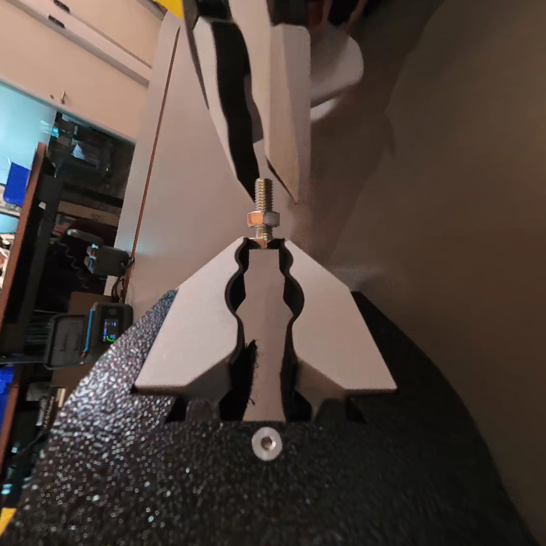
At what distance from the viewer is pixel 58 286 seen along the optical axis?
1.35 meters

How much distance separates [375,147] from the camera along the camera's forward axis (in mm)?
137

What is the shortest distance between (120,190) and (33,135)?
1.04 meters

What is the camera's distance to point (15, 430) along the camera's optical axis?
1.23 m

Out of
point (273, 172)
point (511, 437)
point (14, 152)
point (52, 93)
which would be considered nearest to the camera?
point (511, 437)

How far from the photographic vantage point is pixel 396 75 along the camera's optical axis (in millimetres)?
136

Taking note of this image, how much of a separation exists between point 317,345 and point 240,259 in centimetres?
5.7

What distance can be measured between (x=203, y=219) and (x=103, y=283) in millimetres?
1520

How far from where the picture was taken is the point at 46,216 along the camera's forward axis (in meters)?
1.29

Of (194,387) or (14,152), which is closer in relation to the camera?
(194,387)

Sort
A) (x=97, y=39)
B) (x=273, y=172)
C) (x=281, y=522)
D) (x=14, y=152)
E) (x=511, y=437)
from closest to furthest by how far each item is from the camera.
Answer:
(x=281, y=522) < (x=511, y=437) < (x=273, y=172) < (x=14, y=152) < (x=97, y=39)

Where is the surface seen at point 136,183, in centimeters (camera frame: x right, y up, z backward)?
(-28.4, 18.7, -51.0)

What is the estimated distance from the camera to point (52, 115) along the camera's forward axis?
2995 millimetres

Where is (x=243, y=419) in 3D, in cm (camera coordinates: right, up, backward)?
(-2.1, -9.8, -17.3)

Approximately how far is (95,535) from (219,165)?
0.27 meters

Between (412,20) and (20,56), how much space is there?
460.0cm

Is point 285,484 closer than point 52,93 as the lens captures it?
Yes

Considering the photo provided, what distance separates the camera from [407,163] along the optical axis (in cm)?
12.4

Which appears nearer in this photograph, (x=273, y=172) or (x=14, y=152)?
(x=273, y=172)

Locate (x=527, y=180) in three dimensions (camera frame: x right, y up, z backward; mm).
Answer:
(90, 33, -93)

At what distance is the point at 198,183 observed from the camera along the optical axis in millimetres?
293

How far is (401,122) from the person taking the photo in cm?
12.9

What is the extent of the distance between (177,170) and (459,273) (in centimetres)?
35.9
